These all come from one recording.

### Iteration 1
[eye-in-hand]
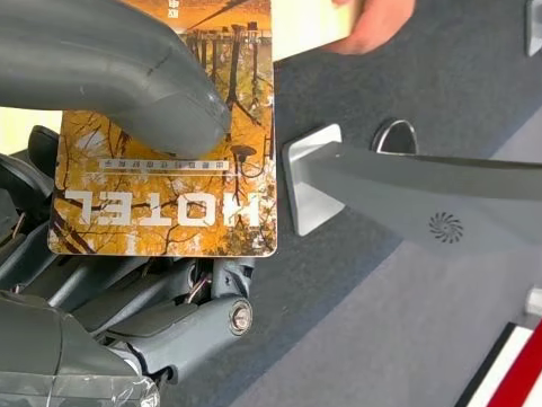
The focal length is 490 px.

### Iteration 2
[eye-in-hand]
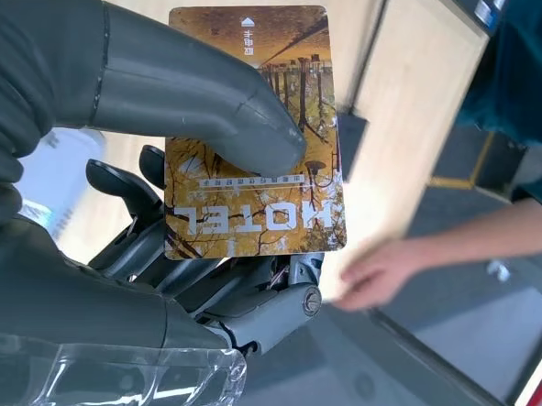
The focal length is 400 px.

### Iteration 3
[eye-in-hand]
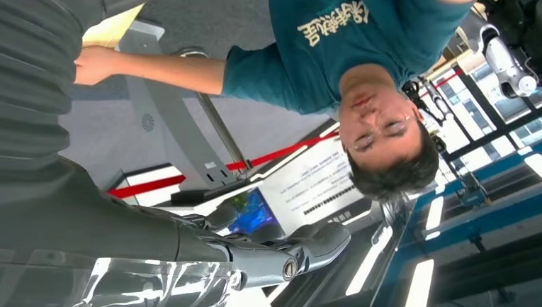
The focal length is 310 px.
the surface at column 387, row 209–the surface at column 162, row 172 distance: 341 cm.
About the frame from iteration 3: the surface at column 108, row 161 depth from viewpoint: 295 cm.
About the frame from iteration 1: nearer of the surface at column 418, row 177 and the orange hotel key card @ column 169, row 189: The orange hotel key card @ column 169, row 189.
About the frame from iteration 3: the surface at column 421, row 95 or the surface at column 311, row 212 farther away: The surface at column 311, row 212.
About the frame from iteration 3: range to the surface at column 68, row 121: 208 cm.
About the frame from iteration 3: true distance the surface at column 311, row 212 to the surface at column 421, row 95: 415 cm.
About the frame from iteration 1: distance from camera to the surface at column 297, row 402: 190 cm.
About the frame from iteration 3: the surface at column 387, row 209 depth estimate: 481 cm.
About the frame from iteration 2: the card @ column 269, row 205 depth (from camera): 12 cm.
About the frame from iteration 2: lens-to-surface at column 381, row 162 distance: 46 cm.
